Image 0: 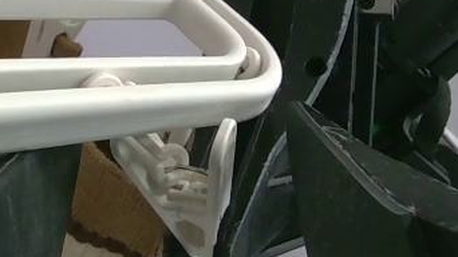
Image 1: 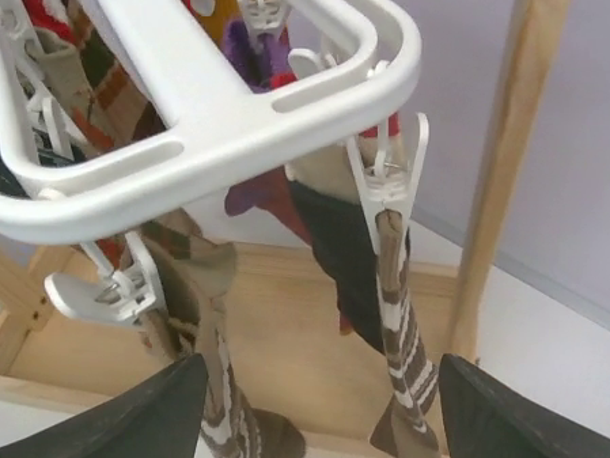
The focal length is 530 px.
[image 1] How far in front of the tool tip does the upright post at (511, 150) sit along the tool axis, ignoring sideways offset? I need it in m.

around 0.151 metres

